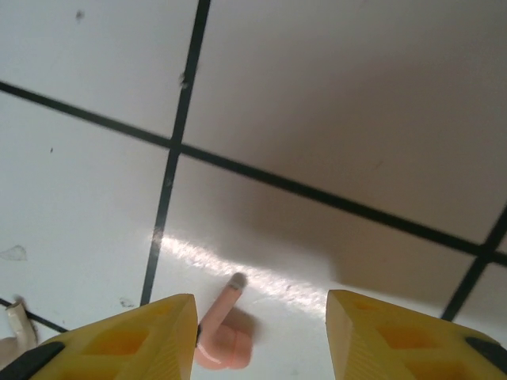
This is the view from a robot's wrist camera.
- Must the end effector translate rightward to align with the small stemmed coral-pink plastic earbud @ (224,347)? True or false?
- false
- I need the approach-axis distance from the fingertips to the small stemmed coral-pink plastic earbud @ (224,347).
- Estimated 0.2 in.
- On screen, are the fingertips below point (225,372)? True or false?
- False.
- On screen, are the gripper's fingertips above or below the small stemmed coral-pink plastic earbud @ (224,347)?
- In the image, the gripper's fingertips are above the small stemmed coral-pink plastic earbud @ (224,347).
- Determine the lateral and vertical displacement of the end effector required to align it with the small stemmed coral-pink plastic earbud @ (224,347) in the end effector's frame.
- Move the gripper 0.5 in to the left and 1.0 in down.
